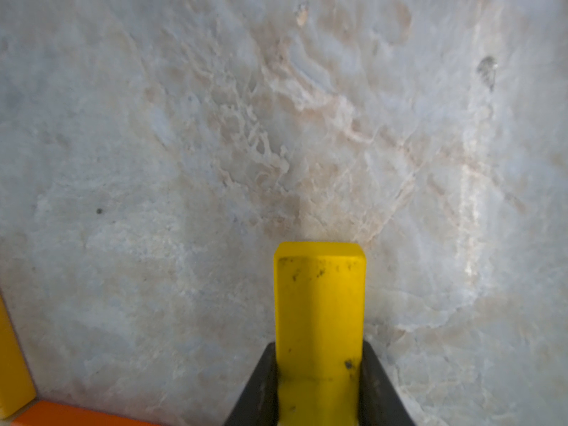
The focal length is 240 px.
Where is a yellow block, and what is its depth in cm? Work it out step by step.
Location: (320, 271)
Edge pixels: (276, 334), (362, 334)
Size in pixels = 362 - 276 = 86 px
Real size ≈ 2.9 cm
Distance from the camera = focal length × real size / size in pixels = 240 × 2.9 / 86 = 8.1 cm
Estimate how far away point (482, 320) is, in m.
0.09
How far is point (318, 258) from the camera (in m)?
0.07
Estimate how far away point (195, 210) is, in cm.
9.8
